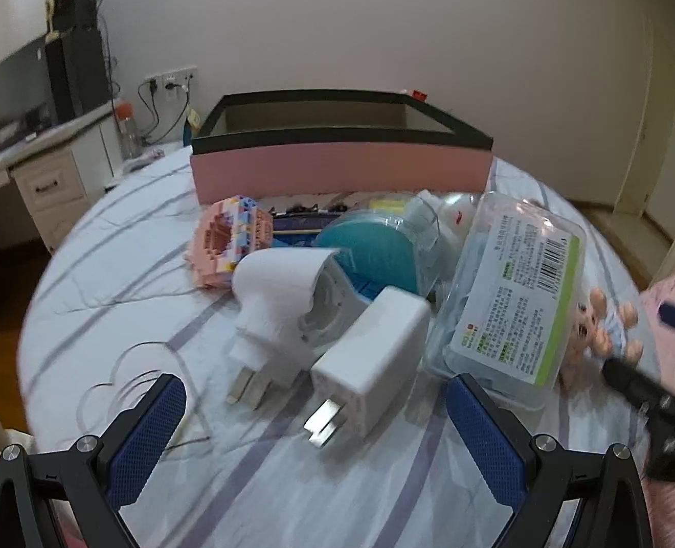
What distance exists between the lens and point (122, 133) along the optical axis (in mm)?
1005

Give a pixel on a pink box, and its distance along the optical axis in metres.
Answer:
[341,174], 0.259 metres

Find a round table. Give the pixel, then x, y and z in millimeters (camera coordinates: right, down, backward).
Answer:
(270, 511), at (-22, 85, -87)

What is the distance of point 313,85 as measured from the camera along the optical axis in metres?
1.229

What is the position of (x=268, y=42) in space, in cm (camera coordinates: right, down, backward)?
(-26.8, -99.0, -105.1)

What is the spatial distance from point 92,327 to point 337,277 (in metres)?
0.144

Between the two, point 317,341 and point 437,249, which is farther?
point 437,249

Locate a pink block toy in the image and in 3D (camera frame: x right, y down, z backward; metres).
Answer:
(229, 241), at (-0.060, -0.019, -0.167)

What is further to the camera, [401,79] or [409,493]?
[401,79]

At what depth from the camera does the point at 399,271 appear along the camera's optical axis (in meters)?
0.155

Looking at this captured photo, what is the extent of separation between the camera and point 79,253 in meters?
0.190

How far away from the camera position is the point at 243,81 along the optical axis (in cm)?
114.1

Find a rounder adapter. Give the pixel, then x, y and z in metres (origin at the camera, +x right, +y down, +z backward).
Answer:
(280,297), at (-0.020, 0.008, -0.112)

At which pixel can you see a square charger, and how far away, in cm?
(372,358), 10.0 cm

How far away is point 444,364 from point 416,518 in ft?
0.198

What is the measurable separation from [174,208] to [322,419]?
8.80 inches

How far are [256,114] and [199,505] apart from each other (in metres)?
0.451

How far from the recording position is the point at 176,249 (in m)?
0.198

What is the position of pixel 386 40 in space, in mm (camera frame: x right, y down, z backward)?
(248, -1067, -1139)

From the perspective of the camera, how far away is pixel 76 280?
0.548ft

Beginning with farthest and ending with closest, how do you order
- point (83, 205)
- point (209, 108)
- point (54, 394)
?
1. point (209, 108)
2. point (83, 205)
3. point (54, 394)

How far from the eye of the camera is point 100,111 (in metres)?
0.835

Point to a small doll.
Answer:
(597, 327)
